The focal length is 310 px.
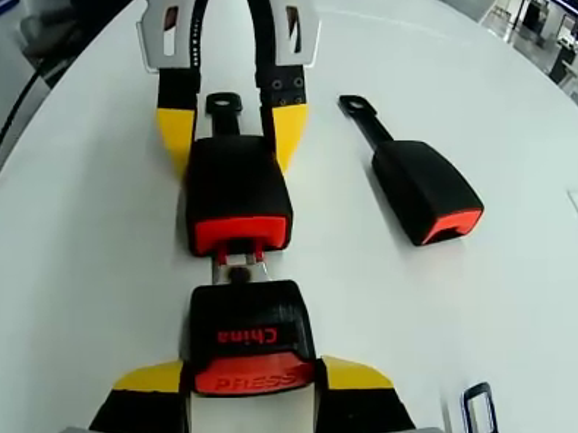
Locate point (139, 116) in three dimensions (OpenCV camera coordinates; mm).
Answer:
(-118, -84, 222)

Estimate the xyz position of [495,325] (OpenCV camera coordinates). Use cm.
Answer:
(13.2, 6.4, 15.4)

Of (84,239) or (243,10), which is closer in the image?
(84,239)

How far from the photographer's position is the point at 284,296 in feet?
0.410

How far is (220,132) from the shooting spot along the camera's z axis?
20.3cm

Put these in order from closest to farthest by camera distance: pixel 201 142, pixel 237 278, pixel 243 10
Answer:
pixel 237 278
pixel 201 142
pixel 243 10

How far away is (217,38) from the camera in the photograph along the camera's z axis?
1.115 ft

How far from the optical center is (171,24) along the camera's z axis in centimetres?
13.0

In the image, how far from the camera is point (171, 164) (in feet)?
0.630

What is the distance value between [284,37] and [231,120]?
0.083 m

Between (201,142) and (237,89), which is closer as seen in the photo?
(201,142)

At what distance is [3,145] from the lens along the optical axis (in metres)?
0.183

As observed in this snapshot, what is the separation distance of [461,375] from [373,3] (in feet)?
2.553

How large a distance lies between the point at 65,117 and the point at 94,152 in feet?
0.247

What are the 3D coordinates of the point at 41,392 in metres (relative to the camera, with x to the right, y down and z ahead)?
(-0.112, 0.083, 0.092)

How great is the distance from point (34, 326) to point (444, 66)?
54.7 centimetres

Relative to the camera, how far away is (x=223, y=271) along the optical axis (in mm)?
144

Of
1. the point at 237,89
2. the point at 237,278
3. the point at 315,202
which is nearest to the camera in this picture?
the point at 237,278

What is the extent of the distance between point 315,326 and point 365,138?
15.7 centimetres

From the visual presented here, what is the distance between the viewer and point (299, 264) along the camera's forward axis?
0.526 ft

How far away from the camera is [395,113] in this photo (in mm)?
271

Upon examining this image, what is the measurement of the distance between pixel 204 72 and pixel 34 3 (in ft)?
6.371

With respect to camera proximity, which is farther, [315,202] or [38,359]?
[315,202]
